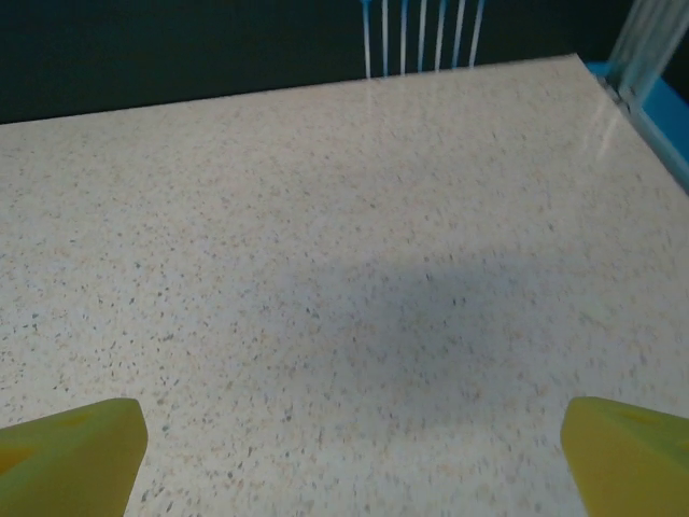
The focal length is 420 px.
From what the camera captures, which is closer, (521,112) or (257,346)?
(257,346)

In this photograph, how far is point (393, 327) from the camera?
0.911 ft

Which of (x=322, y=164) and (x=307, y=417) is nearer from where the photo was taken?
(x=307, y=417)

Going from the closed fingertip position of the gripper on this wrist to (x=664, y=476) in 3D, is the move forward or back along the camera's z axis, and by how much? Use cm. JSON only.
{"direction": "back", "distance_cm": 2.8}

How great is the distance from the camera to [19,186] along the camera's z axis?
0.393m

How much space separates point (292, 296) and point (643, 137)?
350mm

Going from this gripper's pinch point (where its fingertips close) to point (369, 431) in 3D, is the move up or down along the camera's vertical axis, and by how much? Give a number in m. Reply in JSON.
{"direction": "down", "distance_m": 0.062}

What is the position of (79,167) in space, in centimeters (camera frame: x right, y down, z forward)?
(-25.8, -9.2, 40.3)

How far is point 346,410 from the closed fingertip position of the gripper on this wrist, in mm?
165

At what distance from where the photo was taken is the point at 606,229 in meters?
0.310

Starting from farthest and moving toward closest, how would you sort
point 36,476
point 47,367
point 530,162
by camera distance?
point 530,162 → point 47,367 → point 36,476

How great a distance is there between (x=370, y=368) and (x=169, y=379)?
129 mm

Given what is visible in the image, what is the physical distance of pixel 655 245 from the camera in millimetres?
299

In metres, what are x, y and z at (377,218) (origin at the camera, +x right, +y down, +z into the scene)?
(0.025, -0.035, 0.335)

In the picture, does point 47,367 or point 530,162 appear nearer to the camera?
point 47,367

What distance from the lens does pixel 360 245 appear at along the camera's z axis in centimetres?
32.1

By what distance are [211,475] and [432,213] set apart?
235mm

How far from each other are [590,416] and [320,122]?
14.86 inches

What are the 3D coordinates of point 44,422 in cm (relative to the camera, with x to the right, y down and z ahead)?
(-5.7, 3.0, 7.9)

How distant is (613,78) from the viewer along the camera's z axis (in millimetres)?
445

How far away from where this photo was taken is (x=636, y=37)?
0.416 m

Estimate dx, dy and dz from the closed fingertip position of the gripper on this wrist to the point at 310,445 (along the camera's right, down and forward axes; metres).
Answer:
(-0.022, 0.069, 0.146)

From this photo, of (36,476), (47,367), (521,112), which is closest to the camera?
(36,476)

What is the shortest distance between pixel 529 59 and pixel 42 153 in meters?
0.514

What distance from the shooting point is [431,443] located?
235mm

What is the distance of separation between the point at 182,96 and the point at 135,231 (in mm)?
185

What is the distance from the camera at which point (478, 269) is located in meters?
0.299
